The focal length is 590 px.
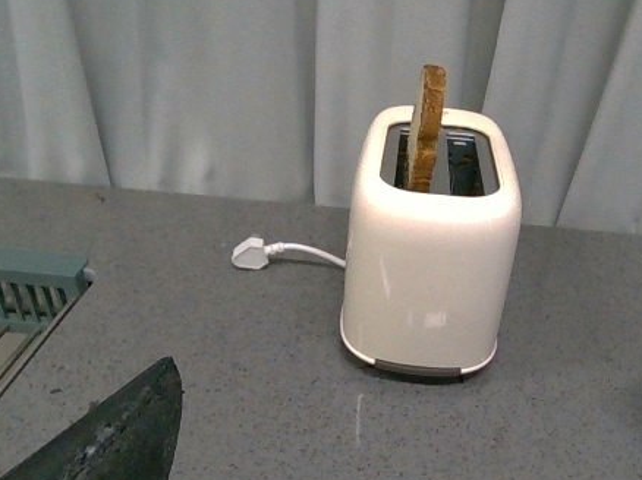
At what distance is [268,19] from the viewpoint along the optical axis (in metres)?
0.65

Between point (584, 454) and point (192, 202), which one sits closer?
point (584, 454)

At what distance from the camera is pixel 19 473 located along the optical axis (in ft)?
0.24

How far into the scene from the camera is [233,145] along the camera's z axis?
0.74 m

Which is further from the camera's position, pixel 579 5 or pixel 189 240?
pixel 189 240

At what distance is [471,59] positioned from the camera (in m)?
0.64

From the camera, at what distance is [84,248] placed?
666mm

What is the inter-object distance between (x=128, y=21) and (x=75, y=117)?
0.459ft

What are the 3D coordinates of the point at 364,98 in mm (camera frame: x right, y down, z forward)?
(50, -160, 673)

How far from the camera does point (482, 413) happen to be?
45.3cm

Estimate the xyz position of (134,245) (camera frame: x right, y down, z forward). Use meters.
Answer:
(-0.206, 0.006, 0.668)

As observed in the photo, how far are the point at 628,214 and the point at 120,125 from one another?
24.89 inches

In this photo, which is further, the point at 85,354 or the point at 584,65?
the point at 584,65

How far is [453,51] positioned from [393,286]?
321 mm

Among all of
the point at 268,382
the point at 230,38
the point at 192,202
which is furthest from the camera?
the point at 192,202

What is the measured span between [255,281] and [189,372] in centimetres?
13.9

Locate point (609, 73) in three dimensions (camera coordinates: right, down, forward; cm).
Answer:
(30.8, -17.8, 61.1)

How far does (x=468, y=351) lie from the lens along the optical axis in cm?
46.1

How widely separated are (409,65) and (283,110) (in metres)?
0.16

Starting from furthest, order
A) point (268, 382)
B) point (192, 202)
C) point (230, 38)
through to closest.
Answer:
1. point (192, 202)
2. point (230, 38)
3. point (268, 382)

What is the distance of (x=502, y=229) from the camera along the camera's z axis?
1.341 feet

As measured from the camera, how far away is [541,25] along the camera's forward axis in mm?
591

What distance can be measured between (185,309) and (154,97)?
29.6 cm
